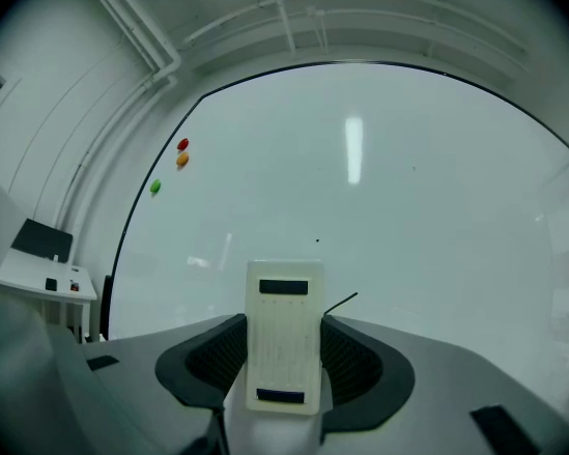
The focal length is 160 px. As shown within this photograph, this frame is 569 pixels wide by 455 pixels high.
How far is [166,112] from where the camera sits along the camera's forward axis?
136.8cm

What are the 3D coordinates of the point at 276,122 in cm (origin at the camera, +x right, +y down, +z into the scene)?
(-1.3, -15.2, 20.6)

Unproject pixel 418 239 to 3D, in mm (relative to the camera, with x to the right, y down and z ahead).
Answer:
(108, 9, 103)

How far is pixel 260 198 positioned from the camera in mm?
165

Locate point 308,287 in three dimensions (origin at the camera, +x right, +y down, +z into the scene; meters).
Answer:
(0.014, 0.036, 0.090)

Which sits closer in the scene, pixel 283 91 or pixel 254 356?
pixel 254 356

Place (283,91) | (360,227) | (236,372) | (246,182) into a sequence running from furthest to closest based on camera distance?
(283,91)
(246,182)
(360,227)
(236,372)

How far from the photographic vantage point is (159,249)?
20.0 cm

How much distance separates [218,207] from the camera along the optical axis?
18.2 cm

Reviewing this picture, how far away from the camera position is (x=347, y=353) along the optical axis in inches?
2.33

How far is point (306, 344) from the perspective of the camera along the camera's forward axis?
0.271ft

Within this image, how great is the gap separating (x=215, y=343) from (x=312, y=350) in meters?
0.059

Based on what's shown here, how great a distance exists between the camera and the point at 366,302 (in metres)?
0.102

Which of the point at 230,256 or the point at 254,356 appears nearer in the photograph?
the point at 254,356

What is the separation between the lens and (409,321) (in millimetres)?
86

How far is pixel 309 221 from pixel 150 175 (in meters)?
0.401

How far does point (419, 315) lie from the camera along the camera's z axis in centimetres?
8.5

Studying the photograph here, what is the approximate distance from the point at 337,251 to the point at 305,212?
0.149 ft

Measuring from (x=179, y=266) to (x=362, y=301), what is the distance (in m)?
0.202

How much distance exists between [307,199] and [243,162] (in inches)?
4.25

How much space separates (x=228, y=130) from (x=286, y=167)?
16.0 centimetres

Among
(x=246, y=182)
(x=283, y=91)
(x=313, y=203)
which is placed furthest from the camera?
(x=283, y=91)
